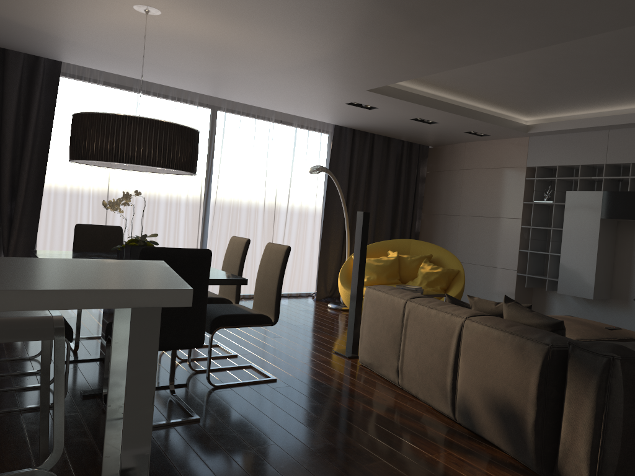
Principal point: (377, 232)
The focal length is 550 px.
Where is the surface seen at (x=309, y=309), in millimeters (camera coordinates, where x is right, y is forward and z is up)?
(-877, 6985, -987)

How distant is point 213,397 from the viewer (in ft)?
11.3

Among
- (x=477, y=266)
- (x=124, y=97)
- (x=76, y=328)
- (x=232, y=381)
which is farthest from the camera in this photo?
(x=477, y=266)

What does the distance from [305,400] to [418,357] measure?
0.79 m

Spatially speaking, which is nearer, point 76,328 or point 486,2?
point 486,2

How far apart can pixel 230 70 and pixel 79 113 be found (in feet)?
6.43

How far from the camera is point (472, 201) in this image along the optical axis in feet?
26.3

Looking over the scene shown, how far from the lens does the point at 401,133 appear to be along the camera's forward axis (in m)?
7.90

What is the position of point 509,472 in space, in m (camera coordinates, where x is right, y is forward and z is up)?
(0.66, 2.72, -1.20)

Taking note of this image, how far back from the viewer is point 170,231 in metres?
6.69

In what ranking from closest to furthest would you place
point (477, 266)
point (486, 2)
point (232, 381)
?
point (486, 2) < point (232, 381) < point (477, 266)

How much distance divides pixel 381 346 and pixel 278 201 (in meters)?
4.05

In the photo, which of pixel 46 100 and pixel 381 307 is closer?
pixel 381 307

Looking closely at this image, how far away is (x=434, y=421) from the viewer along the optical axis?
3.35 meters

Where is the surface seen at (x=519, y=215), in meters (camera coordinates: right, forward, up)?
(1.91, 7.34, 0.22)

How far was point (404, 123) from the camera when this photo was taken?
278 inches

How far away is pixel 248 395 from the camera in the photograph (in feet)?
11.6

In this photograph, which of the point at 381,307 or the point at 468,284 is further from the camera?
the point at 468,284

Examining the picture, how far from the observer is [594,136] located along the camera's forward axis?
6.53 m

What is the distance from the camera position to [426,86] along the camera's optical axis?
586cm

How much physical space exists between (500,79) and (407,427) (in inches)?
140

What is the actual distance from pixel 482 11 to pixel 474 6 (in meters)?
0.09

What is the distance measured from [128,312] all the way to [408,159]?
7.40 metres
